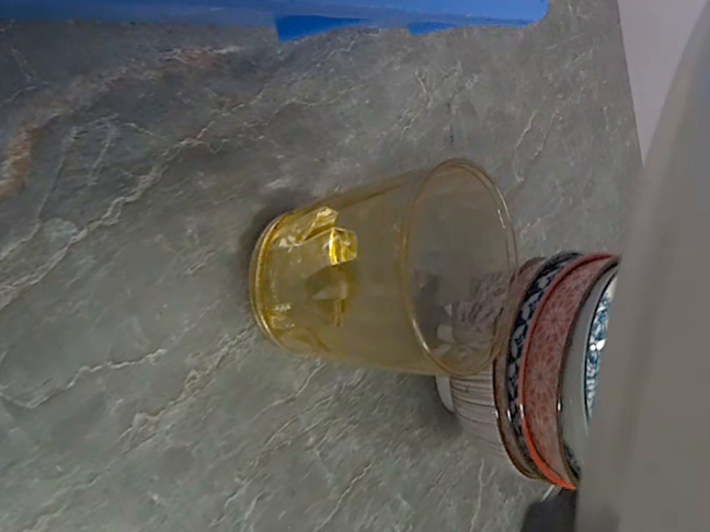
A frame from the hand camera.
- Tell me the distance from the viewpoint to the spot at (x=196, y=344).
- 13.3 inches
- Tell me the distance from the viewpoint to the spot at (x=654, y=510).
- 2.5 inches
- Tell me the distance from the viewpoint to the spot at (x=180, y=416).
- 13.1 inches
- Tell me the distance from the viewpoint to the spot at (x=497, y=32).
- 20.6 inches
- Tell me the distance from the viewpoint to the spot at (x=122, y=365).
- 12.4 inches
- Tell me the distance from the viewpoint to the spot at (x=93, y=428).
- 12.1 inches
